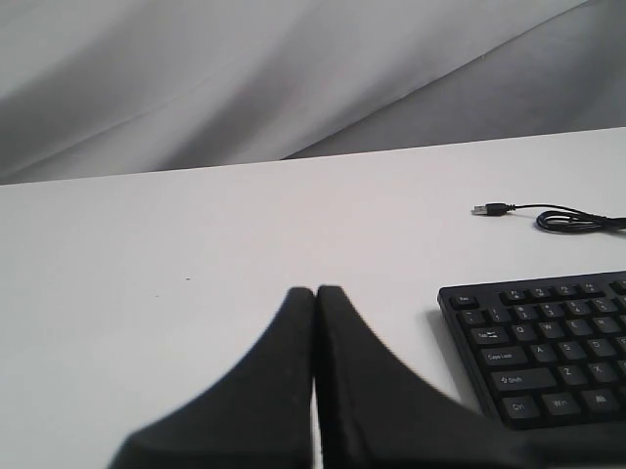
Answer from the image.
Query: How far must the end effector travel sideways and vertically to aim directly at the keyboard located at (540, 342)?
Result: Right 16.0cm / down 13.4cm.
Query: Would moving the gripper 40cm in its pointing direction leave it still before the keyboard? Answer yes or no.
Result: No.
